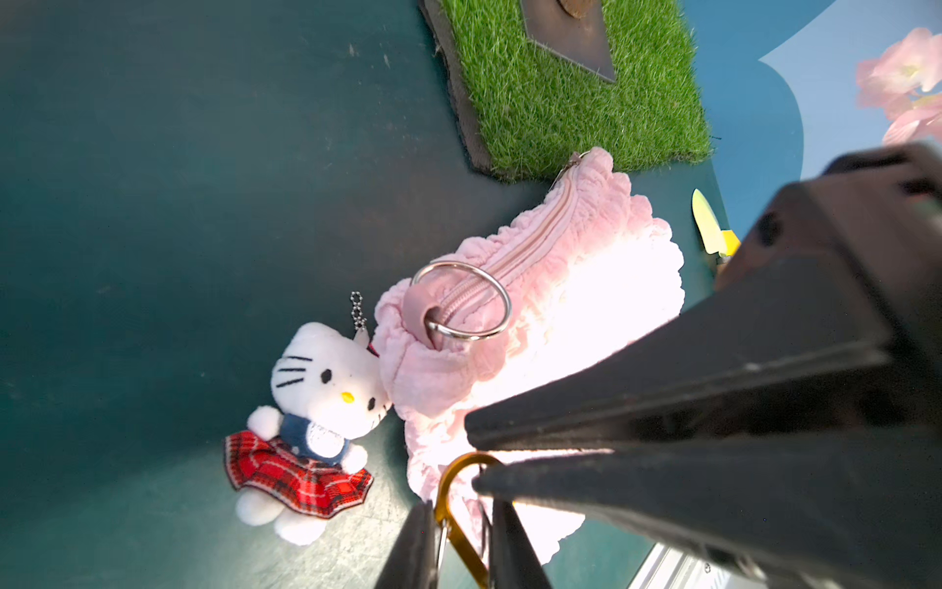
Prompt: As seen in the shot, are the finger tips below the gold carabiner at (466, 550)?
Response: no

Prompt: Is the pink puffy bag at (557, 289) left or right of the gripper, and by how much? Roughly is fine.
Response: right: 2 in

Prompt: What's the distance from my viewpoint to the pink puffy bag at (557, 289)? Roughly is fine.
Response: 7 in

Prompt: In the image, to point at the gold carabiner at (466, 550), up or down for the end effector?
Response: down

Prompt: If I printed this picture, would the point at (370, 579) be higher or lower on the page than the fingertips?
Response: lower

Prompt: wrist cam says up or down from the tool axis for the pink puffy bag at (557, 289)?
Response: up

